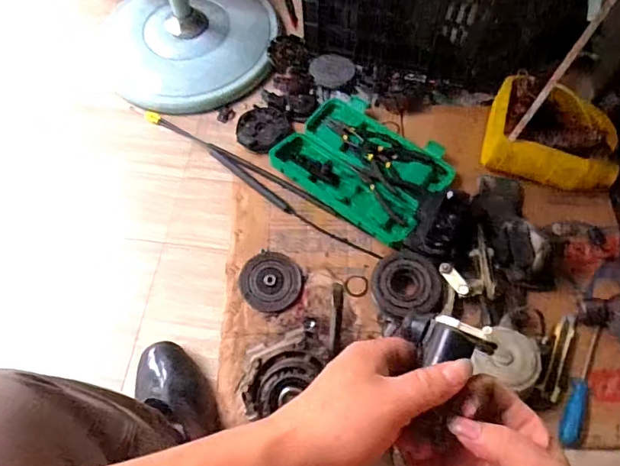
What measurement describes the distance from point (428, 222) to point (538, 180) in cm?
25.3

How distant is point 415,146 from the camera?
92.6 cm

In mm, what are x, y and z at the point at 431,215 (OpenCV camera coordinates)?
(201, -30, 801)

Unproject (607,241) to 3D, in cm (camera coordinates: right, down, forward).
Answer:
(52.8, 1.6, 86.1)

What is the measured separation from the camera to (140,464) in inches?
10.46

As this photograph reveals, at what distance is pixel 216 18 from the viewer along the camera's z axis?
3.608ft

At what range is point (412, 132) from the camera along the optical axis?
0.970 m

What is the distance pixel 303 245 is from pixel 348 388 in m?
0.592

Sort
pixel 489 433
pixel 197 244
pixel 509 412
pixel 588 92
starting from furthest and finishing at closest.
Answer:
pixel 588 92, pixel 197 244, pixel 509 412, pixel 489 433

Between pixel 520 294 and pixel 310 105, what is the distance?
53.7cm

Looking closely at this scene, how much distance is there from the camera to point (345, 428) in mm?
274

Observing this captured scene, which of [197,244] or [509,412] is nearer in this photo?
[509,412]

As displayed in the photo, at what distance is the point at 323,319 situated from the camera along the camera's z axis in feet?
2.671

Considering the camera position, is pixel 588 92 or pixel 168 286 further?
pixel 588 92

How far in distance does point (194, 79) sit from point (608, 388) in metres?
0.969

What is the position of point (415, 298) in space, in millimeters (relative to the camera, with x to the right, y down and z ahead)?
(169, 105, 776)

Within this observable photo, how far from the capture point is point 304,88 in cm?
102.6

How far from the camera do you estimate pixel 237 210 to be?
902 mm

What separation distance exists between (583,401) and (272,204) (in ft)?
1.946

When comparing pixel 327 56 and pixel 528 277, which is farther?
pixel 327 56

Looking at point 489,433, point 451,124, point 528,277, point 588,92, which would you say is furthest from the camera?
point 588,92

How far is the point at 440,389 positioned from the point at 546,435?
0.081 m

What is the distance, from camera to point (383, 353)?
1.046 feet
